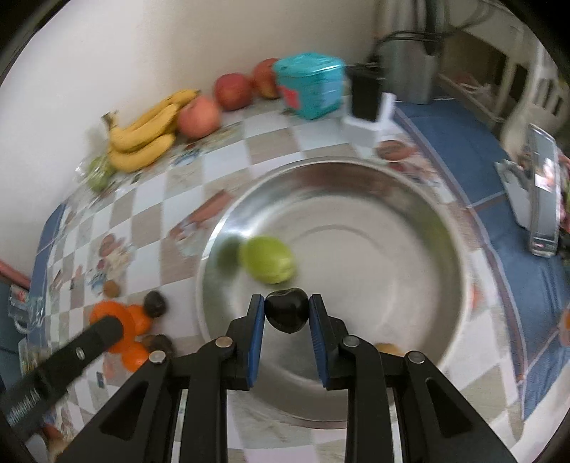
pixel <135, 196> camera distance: 29 centimetres.
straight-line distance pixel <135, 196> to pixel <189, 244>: 17 centimetres.
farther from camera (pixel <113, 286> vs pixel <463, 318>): Pixel <113, 286>.
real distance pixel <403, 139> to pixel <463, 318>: 23 centimetres.
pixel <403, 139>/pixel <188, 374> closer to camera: Pixel <188, 374>.
